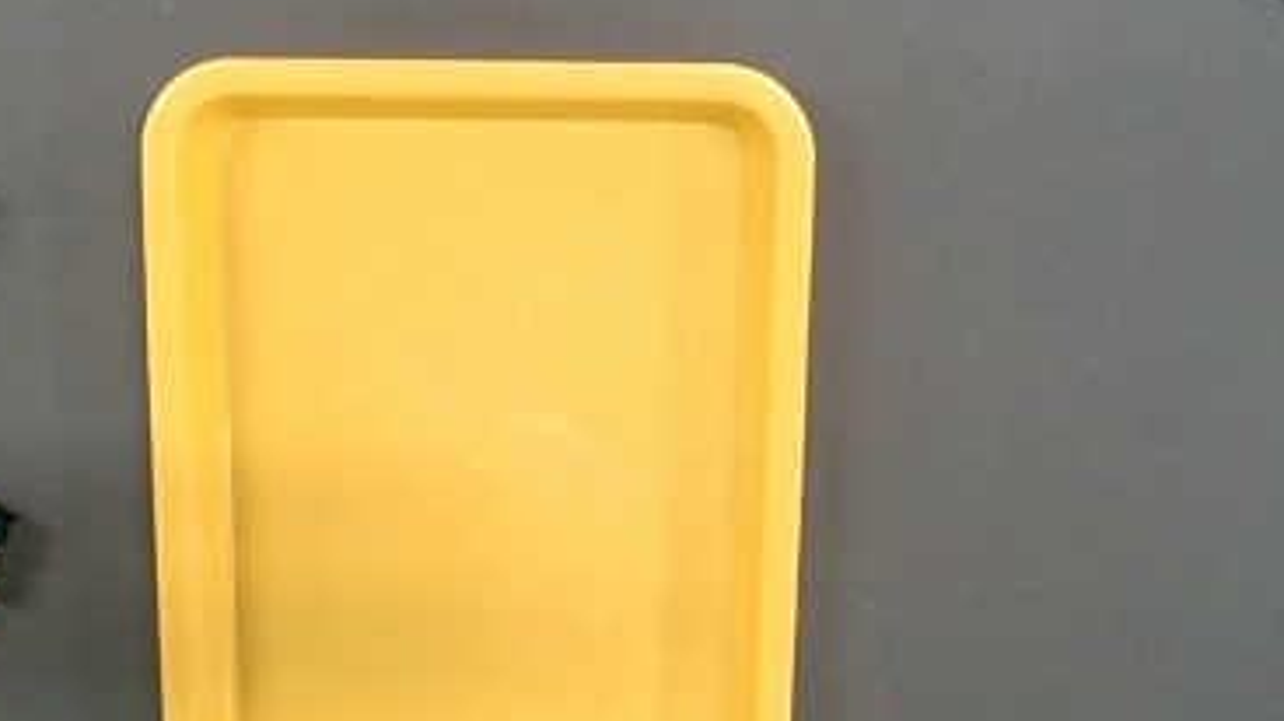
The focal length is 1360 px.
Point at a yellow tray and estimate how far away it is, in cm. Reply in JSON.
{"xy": [481, 456], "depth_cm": 58.3}
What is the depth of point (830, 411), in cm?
57.7
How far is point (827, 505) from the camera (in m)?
0.584
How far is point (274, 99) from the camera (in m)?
0.551
